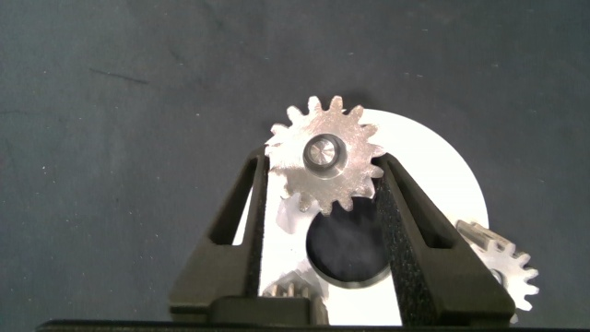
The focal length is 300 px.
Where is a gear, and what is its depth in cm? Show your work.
Location: (320, 150)
Edges: (279, 177), (375, 133)
Size in pixels = sqrt((375 - 279)^2 + (177 - 133)^2) = 106 px
True size: about 3.8 cm
Depth = focal length * true size / size in pixels = 300 * 3.8 / 106 = 10.8 cm
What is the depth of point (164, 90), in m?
0.16
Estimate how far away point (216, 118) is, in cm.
15.8
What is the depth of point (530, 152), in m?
0.16
